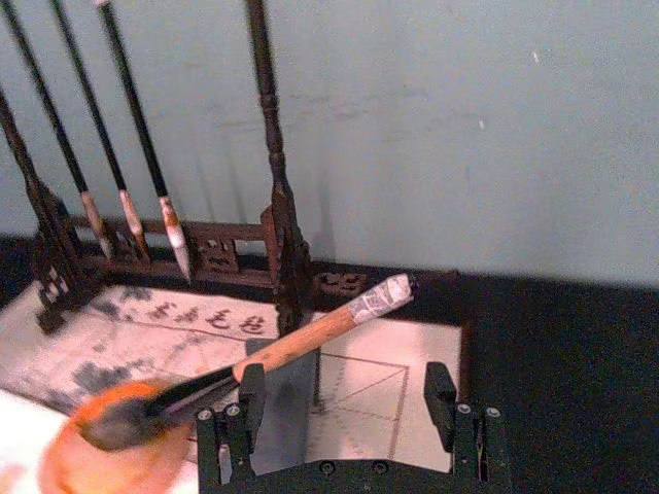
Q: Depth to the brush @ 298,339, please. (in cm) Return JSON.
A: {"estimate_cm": 21.8}
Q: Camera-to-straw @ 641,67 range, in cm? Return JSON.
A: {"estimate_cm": null}
